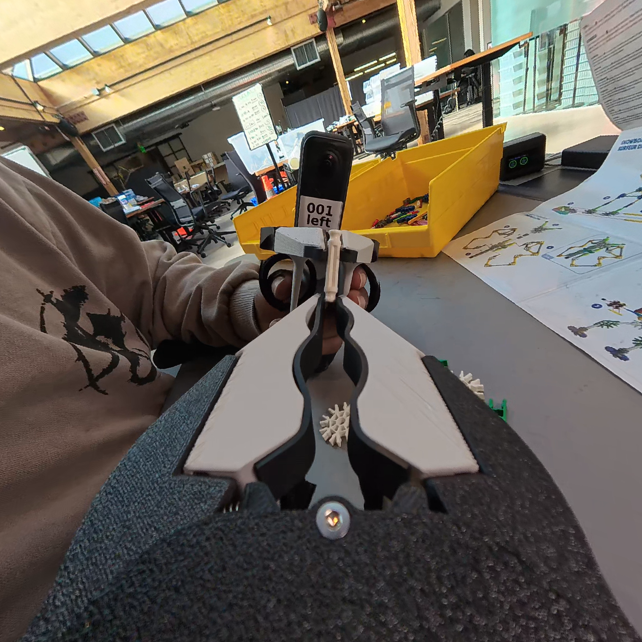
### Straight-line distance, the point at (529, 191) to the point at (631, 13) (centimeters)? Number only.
21.7

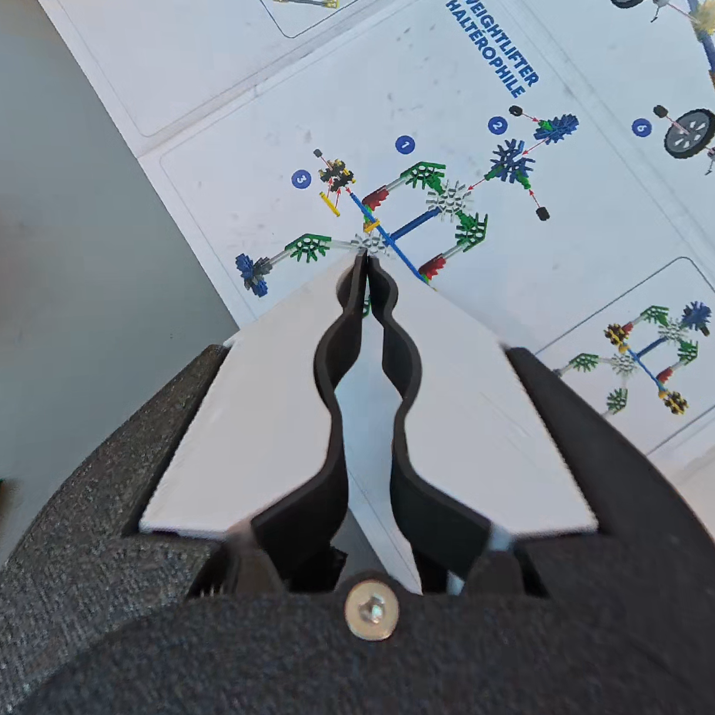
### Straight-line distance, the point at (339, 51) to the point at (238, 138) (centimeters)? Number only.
4.9

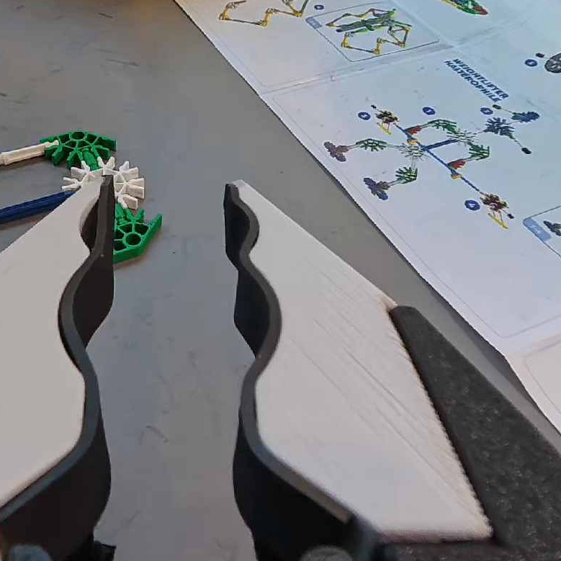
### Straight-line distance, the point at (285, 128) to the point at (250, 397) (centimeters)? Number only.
25.1

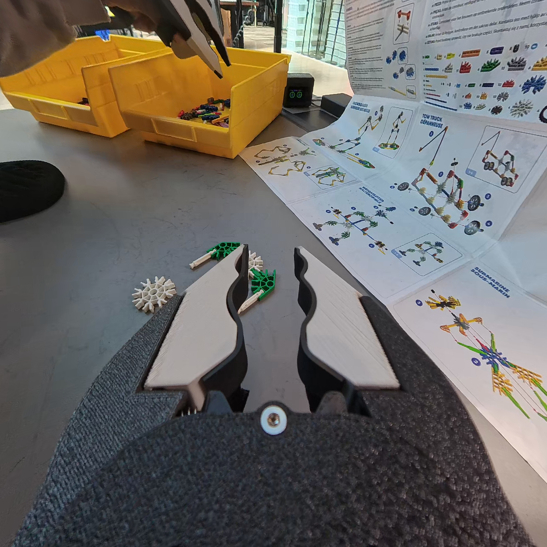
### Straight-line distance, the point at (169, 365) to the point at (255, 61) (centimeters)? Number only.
65.6

